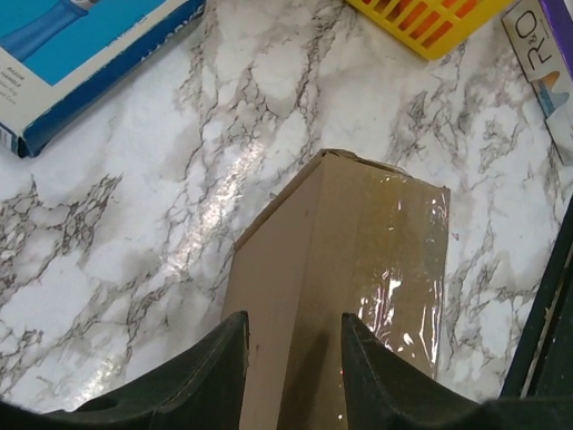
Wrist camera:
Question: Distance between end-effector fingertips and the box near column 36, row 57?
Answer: 11.2in.

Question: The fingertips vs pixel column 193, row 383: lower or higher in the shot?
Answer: Higher.

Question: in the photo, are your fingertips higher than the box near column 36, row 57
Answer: No.

